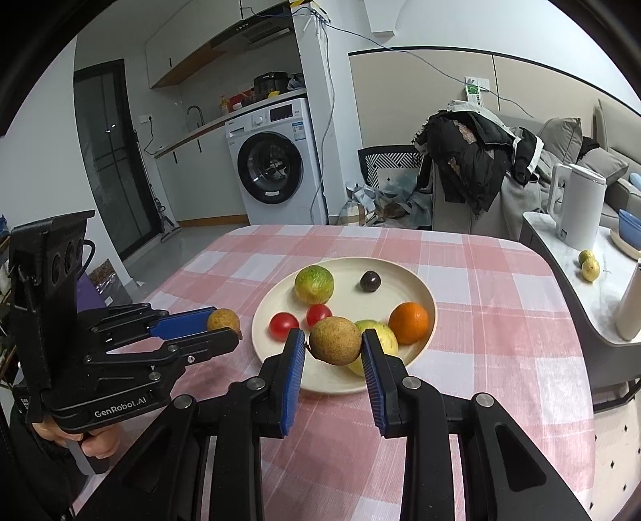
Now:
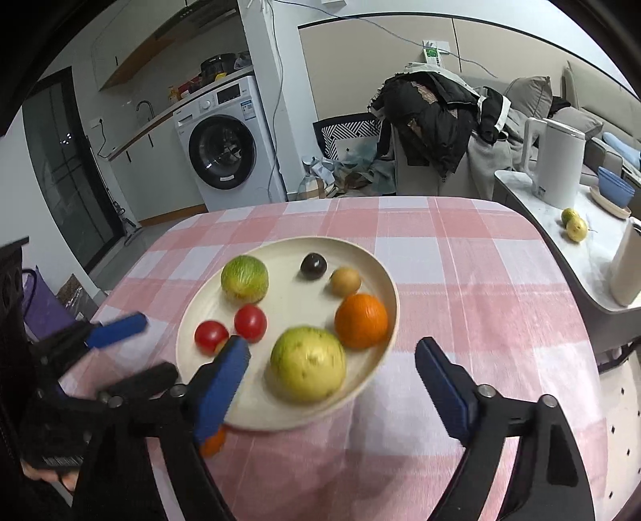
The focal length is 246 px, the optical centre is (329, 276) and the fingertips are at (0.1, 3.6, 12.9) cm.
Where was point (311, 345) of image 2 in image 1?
[379, 332]
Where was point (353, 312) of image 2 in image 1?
[405, 314]
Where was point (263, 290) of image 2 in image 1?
[330, 294]
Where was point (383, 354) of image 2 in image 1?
[422, 349]
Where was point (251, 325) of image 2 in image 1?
[323, 318]
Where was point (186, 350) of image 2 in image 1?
[261, 334]
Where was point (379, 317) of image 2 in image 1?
[424, 320]
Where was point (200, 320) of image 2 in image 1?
[274, 312]
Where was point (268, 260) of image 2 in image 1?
[333, 272]
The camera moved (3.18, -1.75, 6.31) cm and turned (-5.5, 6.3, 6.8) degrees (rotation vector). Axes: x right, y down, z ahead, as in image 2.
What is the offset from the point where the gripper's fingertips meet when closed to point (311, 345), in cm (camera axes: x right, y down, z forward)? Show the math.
Same point in image 1: (379, 332)
Lens distortion: small
Without the rotation = (379, 332) rotated by (5.5, -6.3, -6.8) degrees = (355, 302)
Shift in x = 355 - 311 = 44 px
Pixels from centre = 355 - 329 = 26 px
Depth = (focal length * move right - pixels from centre * move ahead) / shift = (246 * 3.18 - 26 * 6.31) / 44 = (782.28 - 164.06) / 44 = 618.22 / 44 = 14.1 cm
Right of the camera = (x - centre x) * depth / focal length = (311 - 329) * 14.1 / 246 = -1.0 cm
Down from the camera = (y - centre y) * depth / focal length = (345 - 276) * 14.1 / 246 = 4.0 cm
From the fingertips = (right, down, depth) - fingertips = (-1.0, 4.0, 14.1) - (0.1, 3.6, 12.9) = (-1.1, 0.4, 1.2) cm
Would closing now pinch that exact spot? maybe
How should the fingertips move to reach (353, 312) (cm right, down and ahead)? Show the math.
Same point in image 1: (405, 314)
Lens distortion: small
Without the rotation = (405, 314) rotated by (5.5, -6.3, -6.8) degrees = (378, 282)
Shift in y = 282 - 312 = -30 px
Pixels from centre = 282 - 276 = 6 px
Depth = (focal length * move down - pixels from centre * move ahead) / shift = (246 * (-1.75) - 6 * 6.31) / (-30) = (-430.5 - 37.86) / (-30) = -468.36 / (-30) = 15.6 cm
Right of the camera = (x - centre x) * depth / focal length = (353 - 329) * 15.6 / 246 = 1.5 cm
Down from the camera = (y - centre y) * depth / focal length = (312 - 276) * 15.6 / 246 = 2.3 cm
From the fingertips = (right, down, depth) - fingertips = (1.5, 2.3, 15.6) - (0.1, 3.6, 12.9) = (1.4, -1.3, 2.7) cm
Would closing now pinch that exact spot? no
